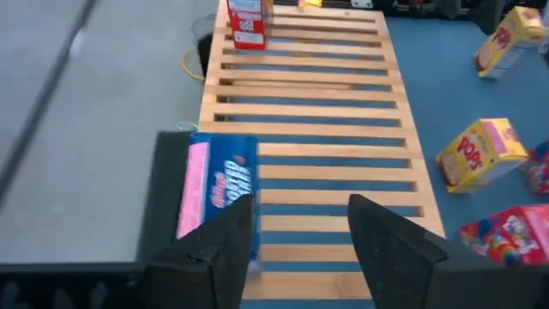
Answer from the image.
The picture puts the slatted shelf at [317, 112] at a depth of 33.1 cm.
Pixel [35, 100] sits 153.8 cm from the camera.
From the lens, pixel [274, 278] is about 24.3 cm away.
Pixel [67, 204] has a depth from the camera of 128.5 cm.
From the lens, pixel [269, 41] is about 38.5 cm away.
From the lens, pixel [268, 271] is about 24.9 cm away.
